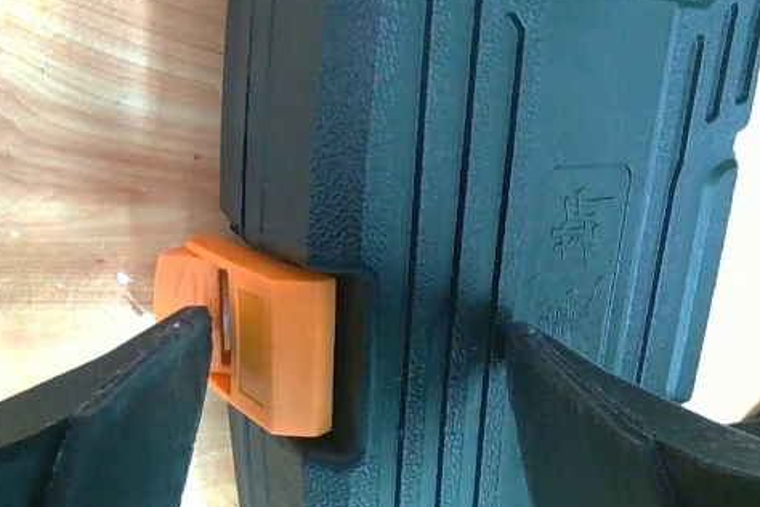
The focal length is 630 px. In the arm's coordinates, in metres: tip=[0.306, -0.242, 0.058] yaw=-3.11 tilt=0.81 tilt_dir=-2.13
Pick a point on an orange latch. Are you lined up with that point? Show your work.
Orange latch: pixel (258, 350)
Where the gripper would land if it went straight down: (354, 330)
Gap right in the image ≈ -0.026 m
Gap up in the image ≈ 0.002 m
Image right, in the arm's axes = (cos(yaw), sin(yaw)) = (cos(-3.11), sin(-3.11)) = (-1.000, -0.032)
Image up, in the arm's axes = (-sin(yaw), cos(yaw)) = (0.032, -1.000)
Move = gap right × image right + gap up × image up = -0.026 × (-1.000, -0.032) + 0.002 × (0.032, -1.000) = (0.026, -0.001) m
Target = tip + move = (0.306, -0.242) + (0.026, -0.001) = (0.332, -0.243) m
Length of the move = √(0.026² + (-0.001)²) = 0.026 m
Lined up (within 0.02 m)? 0.026 ≥ 0.02, so no
